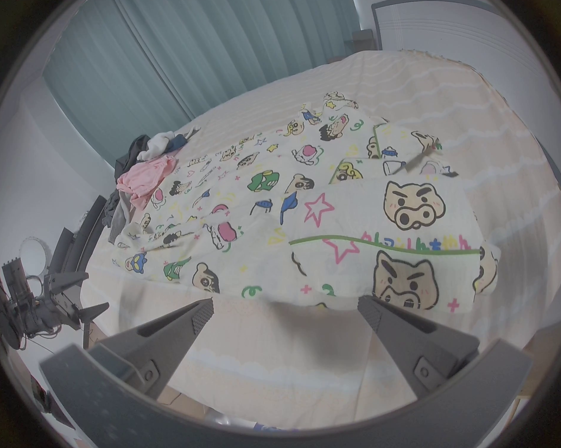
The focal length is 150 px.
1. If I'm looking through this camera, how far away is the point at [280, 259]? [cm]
13.5 centimetres
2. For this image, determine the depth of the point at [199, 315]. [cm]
7.1 centimetres
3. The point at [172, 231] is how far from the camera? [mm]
198 millimetres
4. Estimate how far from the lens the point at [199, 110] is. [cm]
116.2 centimetres
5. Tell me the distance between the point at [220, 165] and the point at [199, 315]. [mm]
299 millimetres
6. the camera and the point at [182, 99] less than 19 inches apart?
no
